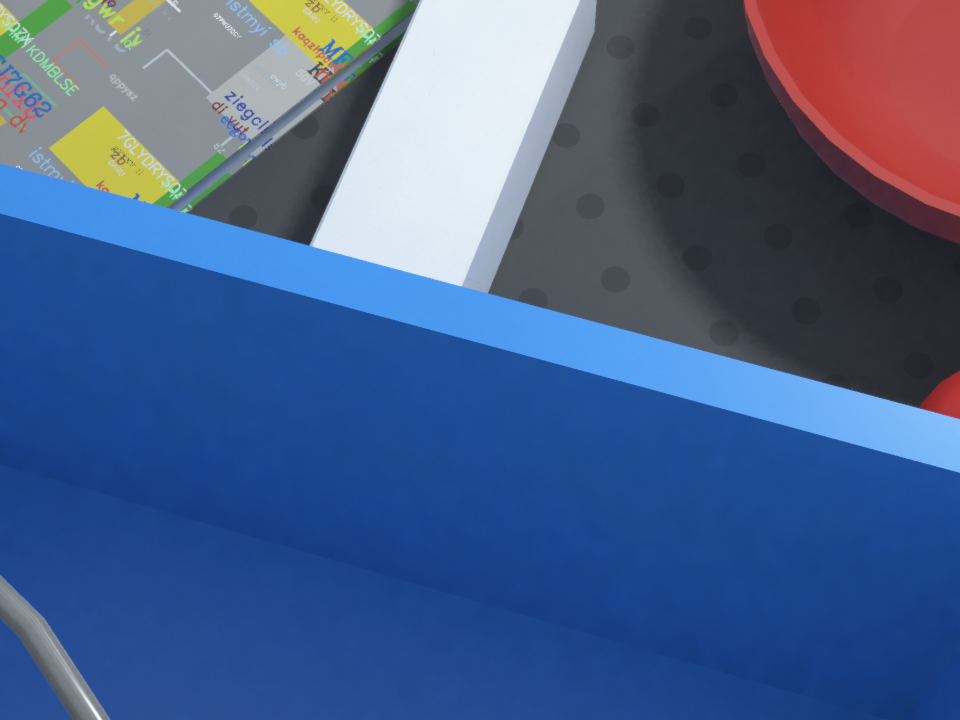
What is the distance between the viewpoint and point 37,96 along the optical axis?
0.560 meters

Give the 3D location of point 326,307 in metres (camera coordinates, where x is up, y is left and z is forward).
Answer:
(0.010, 0.028, 0.361)

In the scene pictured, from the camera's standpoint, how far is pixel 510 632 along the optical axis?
0.505 m

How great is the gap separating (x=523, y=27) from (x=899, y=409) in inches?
8.50

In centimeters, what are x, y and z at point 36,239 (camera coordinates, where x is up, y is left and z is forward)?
(2.3, 8.3, 37.3)

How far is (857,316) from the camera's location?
541 mm

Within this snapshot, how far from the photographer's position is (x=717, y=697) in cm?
49.8

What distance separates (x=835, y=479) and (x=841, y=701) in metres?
0.146

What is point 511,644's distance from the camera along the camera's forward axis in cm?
50.4

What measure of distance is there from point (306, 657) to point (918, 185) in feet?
0.691

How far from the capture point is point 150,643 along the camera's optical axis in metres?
0.505

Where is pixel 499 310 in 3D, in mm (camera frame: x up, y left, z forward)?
(9, -4, 357)

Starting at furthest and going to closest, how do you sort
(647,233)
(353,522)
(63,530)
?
(647,233)
(63,530)
(353,522)

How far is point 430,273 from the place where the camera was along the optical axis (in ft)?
1.648

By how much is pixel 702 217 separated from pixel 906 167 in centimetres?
5.8

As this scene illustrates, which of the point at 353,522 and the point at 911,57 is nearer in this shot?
the point at 353,522

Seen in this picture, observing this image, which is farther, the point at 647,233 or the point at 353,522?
the point at 647,233

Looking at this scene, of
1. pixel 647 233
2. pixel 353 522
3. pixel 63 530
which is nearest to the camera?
pixel 353 522

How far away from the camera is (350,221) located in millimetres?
509

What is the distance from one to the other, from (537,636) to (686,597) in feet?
0.206

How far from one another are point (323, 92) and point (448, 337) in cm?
22.8

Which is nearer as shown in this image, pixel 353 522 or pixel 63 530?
pixel 353 522

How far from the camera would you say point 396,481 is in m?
0.439
